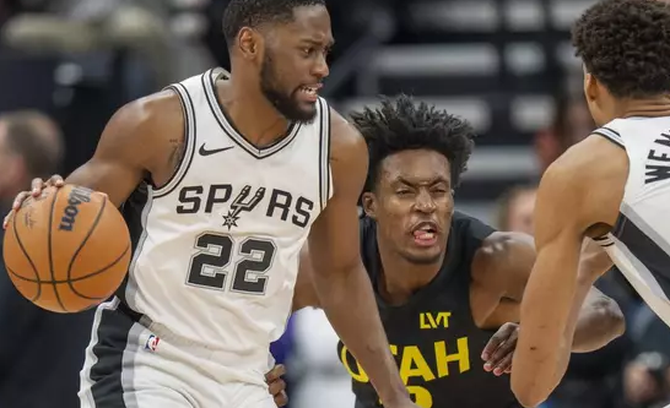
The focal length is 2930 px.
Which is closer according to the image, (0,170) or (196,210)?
(196,210)

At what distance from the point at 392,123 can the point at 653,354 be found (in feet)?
15.1

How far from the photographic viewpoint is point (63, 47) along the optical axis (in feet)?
69.2

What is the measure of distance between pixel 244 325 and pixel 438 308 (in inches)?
49.9

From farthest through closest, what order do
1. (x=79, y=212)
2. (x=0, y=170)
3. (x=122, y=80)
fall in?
(x=122, y=80) → (x=0, y=170) → (x=79, y=212)

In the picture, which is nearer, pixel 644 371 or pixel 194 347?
pixel 194 347

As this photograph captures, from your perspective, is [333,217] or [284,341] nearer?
[333,217]

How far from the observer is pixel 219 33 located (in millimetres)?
20572

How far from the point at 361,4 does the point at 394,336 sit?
10.1 meters

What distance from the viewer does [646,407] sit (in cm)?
1571

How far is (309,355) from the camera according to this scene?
20.2 m

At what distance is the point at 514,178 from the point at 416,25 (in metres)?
1.69

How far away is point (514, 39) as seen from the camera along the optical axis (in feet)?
70.4

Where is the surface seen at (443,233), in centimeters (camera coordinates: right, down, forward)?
(41, 11, 1117)

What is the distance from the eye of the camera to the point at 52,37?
21171mm

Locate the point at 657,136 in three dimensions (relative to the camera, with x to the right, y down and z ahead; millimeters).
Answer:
(1003, -210, 9121)

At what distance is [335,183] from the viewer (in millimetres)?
10571

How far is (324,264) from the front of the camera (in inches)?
430

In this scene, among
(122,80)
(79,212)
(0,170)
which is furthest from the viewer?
(122,80)

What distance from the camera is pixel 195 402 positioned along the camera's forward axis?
10.1 metres

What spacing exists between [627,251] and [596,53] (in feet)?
2.46

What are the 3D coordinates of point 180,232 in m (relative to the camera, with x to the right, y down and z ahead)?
(-0.53, 0.10, 10.14)

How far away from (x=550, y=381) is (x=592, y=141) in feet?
3.33
